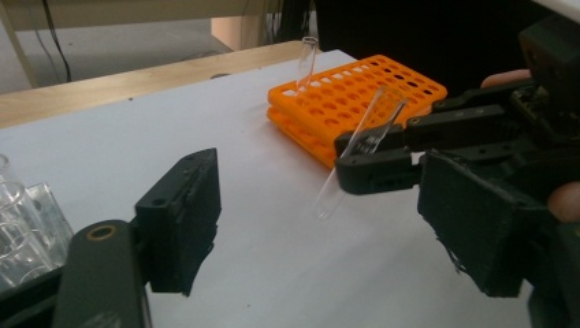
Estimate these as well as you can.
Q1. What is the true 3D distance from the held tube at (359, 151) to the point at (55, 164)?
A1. Around 27.3 centimetres

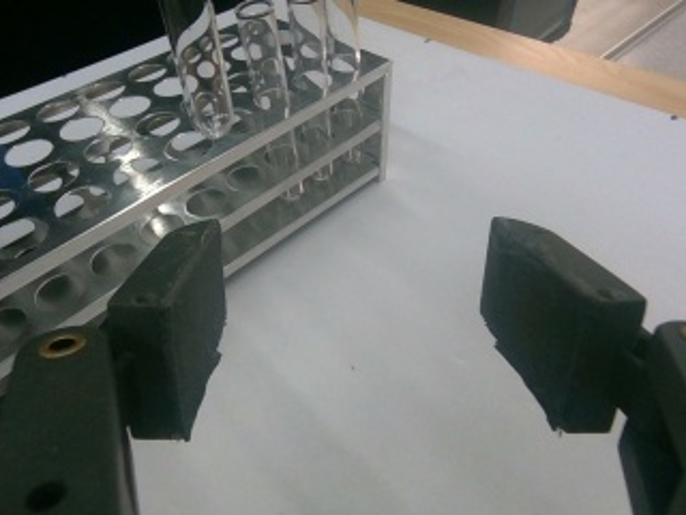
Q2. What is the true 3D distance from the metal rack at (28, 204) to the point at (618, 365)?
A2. Around 18.3 centimetres

